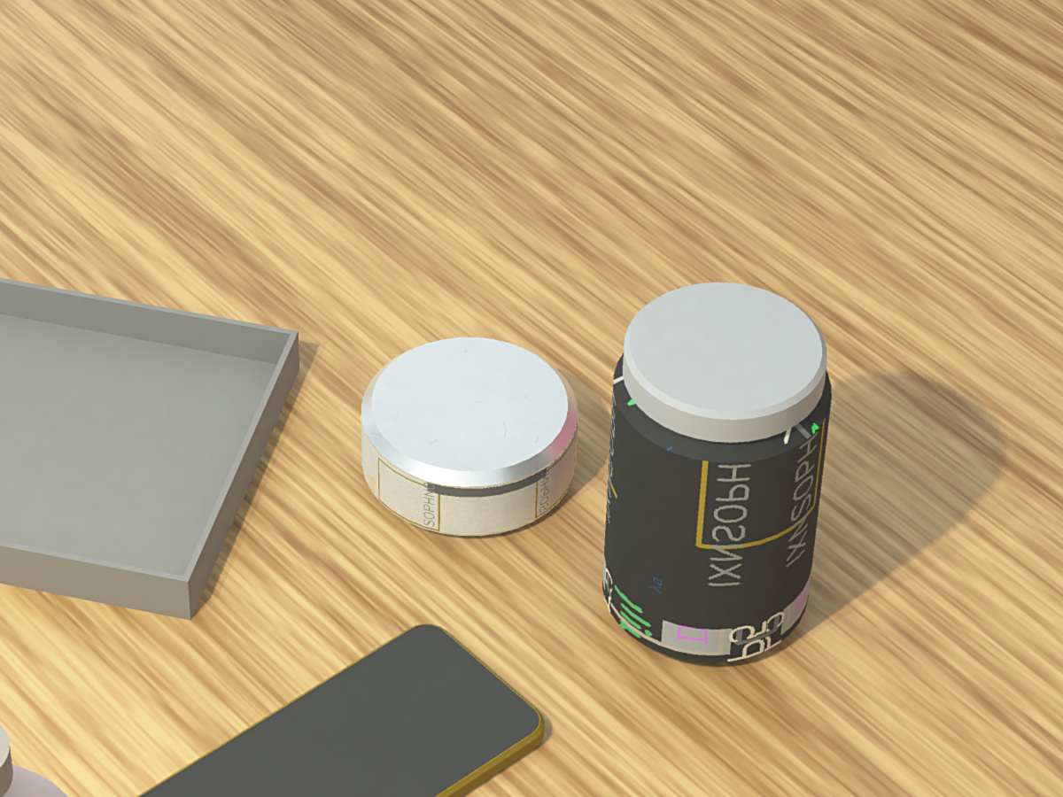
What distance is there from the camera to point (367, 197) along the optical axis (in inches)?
56.03

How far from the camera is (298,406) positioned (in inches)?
52.18

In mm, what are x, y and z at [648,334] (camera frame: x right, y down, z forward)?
(42, -23, 1167)

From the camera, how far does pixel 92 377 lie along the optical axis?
133.0 centimetres

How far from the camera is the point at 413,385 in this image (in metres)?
1.284

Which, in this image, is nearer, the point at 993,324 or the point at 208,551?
the point at 208,551

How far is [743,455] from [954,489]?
17.7cm

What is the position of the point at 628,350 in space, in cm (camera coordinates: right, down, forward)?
(3.4, -1.7, 116.2)

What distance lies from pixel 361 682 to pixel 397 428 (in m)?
0.112

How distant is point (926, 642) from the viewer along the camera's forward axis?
48.74 inches

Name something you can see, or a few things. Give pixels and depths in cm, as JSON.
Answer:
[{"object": "jar", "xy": [715, 471], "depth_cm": 115.2}]

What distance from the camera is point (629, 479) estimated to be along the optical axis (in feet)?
3.869

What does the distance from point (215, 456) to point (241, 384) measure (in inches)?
1.68

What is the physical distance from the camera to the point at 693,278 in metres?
1.389

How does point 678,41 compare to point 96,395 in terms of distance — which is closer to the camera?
point 96,395

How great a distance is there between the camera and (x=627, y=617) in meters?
1.224

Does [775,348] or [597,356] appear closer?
[775,348]

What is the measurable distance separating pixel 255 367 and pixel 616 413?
218 mm
